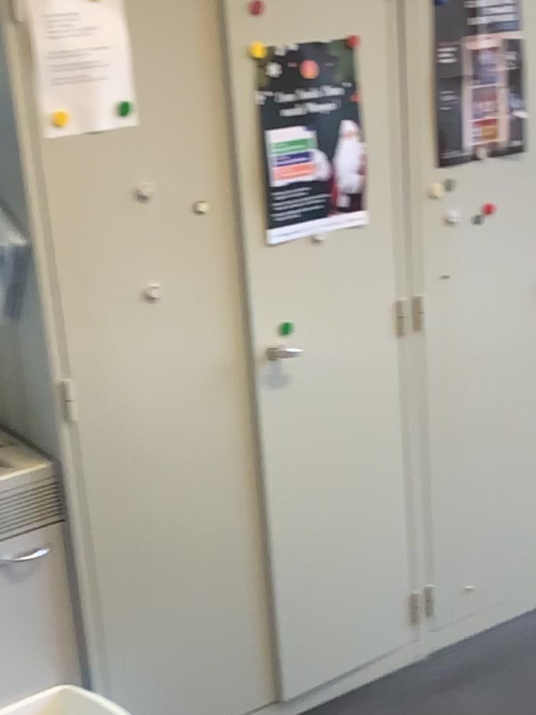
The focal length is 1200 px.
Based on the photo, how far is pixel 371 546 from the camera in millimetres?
3082

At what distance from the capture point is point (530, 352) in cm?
334

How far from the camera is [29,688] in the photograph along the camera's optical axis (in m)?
2.57

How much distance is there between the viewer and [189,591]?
277cm

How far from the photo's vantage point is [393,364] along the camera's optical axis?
119 inches

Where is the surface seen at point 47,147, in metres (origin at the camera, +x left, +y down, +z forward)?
(0.44, -0.42, 2.40)

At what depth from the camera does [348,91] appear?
2.82 metres

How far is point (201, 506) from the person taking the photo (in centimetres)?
276

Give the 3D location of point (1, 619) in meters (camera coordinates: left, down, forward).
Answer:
(0.56, 0.56, 2.50)

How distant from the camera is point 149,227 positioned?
101 inches

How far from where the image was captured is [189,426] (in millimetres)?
2707

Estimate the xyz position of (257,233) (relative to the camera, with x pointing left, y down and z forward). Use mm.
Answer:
(24, -278, 2714)

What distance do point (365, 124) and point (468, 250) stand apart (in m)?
0.48
